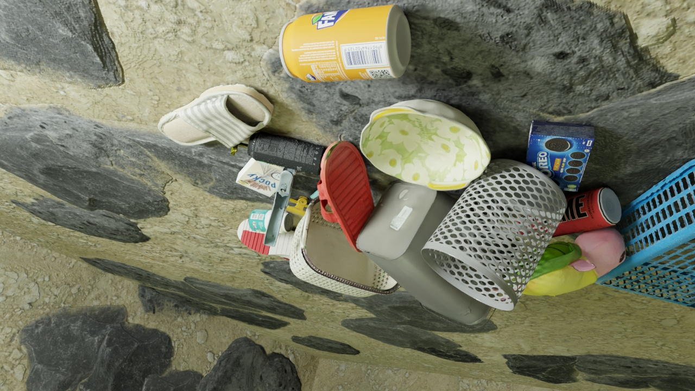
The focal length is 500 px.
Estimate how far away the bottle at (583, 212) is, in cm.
84.7
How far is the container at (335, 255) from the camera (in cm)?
104.9
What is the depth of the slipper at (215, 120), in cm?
85.6
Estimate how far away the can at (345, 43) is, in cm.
58.5
